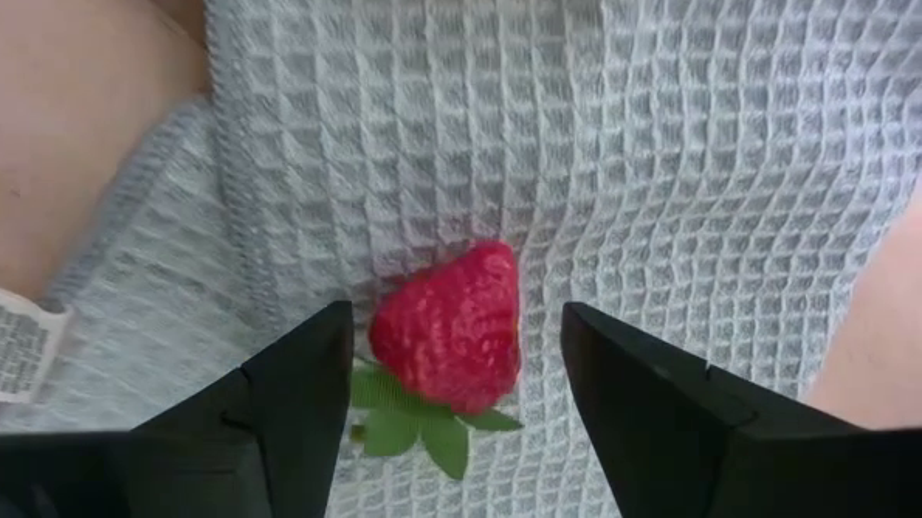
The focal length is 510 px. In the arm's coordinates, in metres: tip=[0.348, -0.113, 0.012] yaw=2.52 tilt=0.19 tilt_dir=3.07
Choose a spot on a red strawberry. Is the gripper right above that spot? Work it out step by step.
Red strawberry: pixel (445, 326)
Going straight down, the gripper lands at: (465, 314)
Error right in the picture: about -0.004 m
Error up in the picture: about -0.003 m
Picture right, in the arm's axes = (cos(yaw), sin(yaw)) = (cos(2.52), sin(2.52)) = (-0.813, 0.582)
Picture up, in the arm's axes = (-sin(yaw), cos(yaw)) = (-0.582, -0.813)
Move = error right * picture right + error up * picture up = -0.004 * (-0.813, 0.582) + (-0.003) * (-0.582, -0.813) = (0.005, 0.000) m
Target = tip + move = (0.348, -0.113) + (0.005, 0.000) = (0.353, -0.113) m
Length of the move = sqrt(0.005^2 + 0.000^2) = 0.005 m
Lined up (within 0.02 m)? 0.005 < 0.02, so yes
